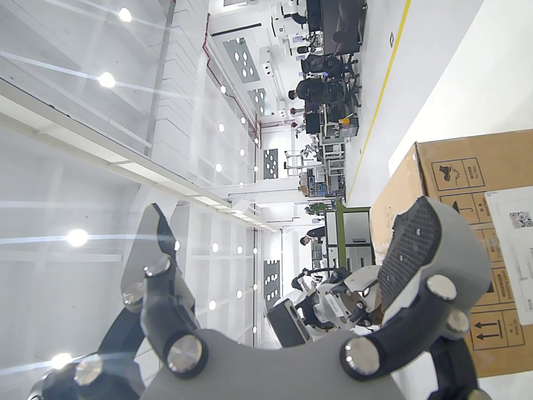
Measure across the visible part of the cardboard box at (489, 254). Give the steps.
Real size ≈ 23.6 cm
Edges: (471, 137), (508, 372)
Apparent size = sqrt((508 - 471)^2 + (372 - 137)^2) = 238 px
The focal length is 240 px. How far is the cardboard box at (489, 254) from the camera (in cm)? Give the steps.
Depth = focal length * real size / apparent size = 240 * 23.6 / 238 = 23.8 cm
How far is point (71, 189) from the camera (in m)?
3.52
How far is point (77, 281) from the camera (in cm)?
347.7
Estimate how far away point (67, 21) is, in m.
3.05
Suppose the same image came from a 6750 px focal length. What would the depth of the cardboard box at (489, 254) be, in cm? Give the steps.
Depth = focal length * real size / apparent size = 6750 * 23.6 / 238 = 669.3 cm
